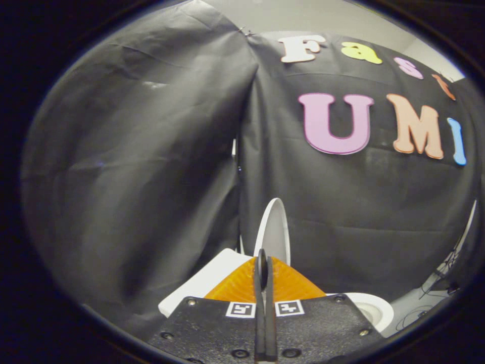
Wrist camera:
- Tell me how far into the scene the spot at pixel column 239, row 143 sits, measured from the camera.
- The depth is 0.62 meters.
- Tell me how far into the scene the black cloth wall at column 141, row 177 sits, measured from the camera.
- The depth is 0.31 meters.
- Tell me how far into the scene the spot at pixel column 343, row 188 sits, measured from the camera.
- The depth is 0.53 meters.
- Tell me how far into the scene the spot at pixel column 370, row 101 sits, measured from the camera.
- The depth is 0.45 meters.
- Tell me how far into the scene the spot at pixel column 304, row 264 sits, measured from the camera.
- The depth is 0.58 meters.
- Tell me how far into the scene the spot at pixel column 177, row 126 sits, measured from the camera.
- The depth is 0.37 meters.
